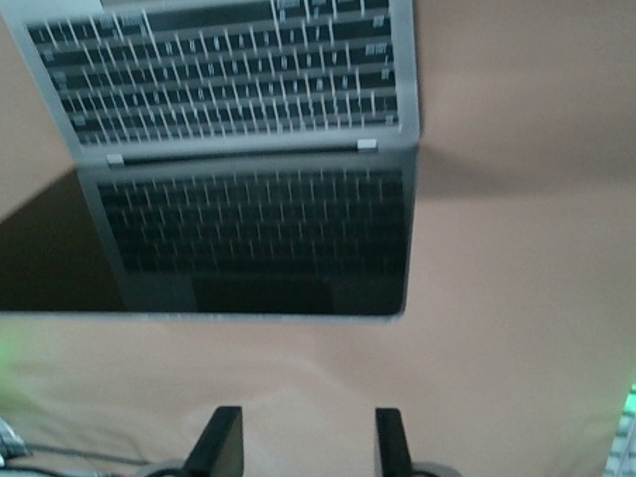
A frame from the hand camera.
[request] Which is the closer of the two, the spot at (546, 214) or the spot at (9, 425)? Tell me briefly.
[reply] The spot at (546, 214), it seems.
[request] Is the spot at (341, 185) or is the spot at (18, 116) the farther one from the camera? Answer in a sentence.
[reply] The spot at (18, 116) lies farther out.
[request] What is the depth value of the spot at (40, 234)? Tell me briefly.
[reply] Looks like 38 cm.
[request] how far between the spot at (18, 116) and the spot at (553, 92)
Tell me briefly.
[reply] Roughly 43 cm in a straight line.
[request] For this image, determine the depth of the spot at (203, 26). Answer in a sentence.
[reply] I'd say 39 cm.
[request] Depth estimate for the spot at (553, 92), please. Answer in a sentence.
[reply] I'd estimate 39 cm.
